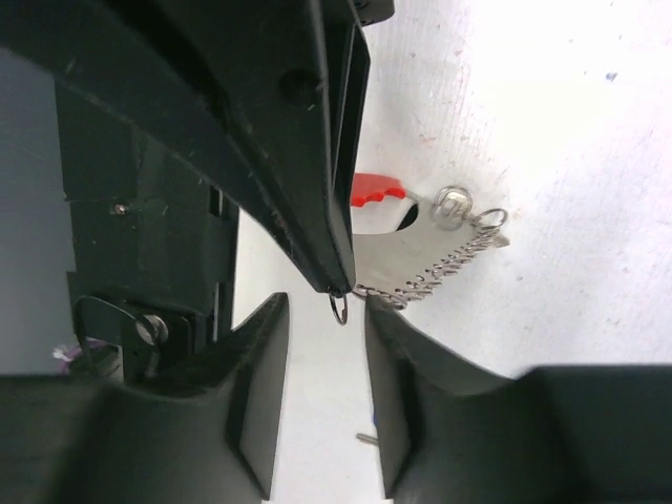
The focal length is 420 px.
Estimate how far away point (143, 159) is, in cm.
31.7
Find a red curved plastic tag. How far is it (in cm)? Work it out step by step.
Location: (370, 188)
Opposite edges: (378, 174), (378, 201)
Span in pixels = 201 − 174 = 27 px
Physical span ≈ 1.9 cm
Distance = focal length × physical span / span in pixels = 420 × 1.9 / 27 = 29.6 cm
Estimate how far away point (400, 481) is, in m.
0.08
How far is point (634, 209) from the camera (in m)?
0.25
